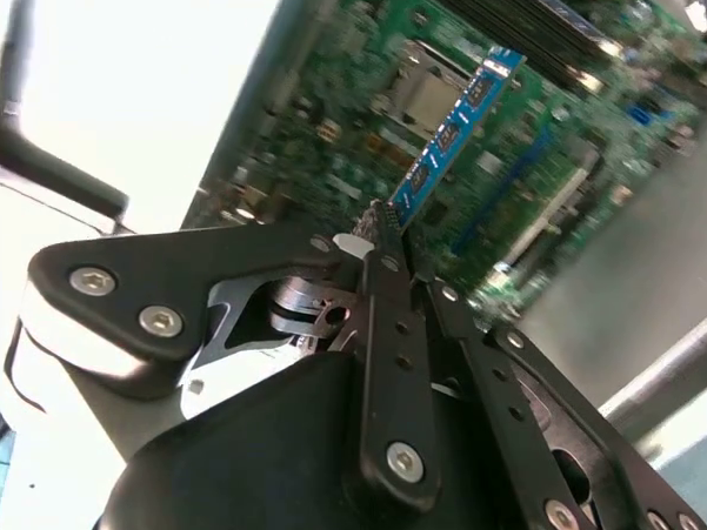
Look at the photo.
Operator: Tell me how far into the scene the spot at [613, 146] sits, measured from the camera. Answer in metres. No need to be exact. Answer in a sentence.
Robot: From the lens, the spot at [613, 146] is about 0.32 m away.
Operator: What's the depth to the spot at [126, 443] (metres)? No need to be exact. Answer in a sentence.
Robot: Looking through the camera, the spot at [126, 443] is about 0.07 m away.
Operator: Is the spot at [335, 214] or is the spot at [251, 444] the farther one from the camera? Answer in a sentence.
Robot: Between the spot at [335, 214] and the spot at [251, 444], the object deeper in the scene is the spot at [335, 214].
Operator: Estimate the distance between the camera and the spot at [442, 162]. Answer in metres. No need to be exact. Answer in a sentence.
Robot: The picture puts the spot at [442, 162] at a depth of 0.16 m.
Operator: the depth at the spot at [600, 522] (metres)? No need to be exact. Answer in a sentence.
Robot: The spot at [600, 522] sits 0.09 m from the camera.
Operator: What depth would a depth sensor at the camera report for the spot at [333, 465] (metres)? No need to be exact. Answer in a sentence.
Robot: The z-distance from the camera to the spot at [333, 465] is 0.07 m.
